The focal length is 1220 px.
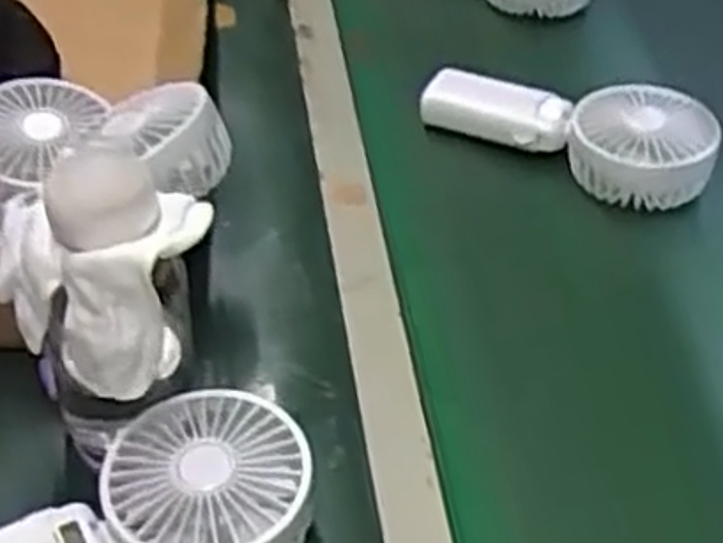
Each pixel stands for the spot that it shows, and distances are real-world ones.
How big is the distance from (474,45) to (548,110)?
21.8 centimetres

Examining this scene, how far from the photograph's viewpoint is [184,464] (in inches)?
19.84

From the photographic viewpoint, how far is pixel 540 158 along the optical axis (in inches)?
29.67

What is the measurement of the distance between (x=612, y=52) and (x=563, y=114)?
19.1 centimetres

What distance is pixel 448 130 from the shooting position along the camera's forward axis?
2.504 feet

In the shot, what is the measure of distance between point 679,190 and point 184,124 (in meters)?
0.30

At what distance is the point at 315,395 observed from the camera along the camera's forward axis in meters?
0.58

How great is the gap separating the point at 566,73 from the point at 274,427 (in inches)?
19.87

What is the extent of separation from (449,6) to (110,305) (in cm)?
54.4

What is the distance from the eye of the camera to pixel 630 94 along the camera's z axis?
0.75 metres

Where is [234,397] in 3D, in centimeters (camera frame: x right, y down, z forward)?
(-5.6, 5.5, 53.3)

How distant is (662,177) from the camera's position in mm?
716

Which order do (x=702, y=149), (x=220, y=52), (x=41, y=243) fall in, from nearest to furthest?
(x=41, y=243), (x=702, y=149), (x=220, y=52)

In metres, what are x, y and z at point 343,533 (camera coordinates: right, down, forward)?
(-0.008, 0.114, 0.529)

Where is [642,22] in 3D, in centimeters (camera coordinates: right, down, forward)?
(20.7, -18.3, 89.8)

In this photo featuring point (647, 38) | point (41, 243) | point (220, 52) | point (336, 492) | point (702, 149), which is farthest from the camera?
point (647, 38)

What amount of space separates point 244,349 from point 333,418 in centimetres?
6.2

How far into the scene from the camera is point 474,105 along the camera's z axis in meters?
0.76

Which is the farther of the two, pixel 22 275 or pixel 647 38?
pixel 647 38

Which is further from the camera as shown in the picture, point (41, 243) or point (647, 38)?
point (647, 38)

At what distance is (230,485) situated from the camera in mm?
508

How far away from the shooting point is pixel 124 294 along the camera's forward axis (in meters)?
0.47

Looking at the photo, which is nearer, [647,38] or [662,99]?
[662,99]
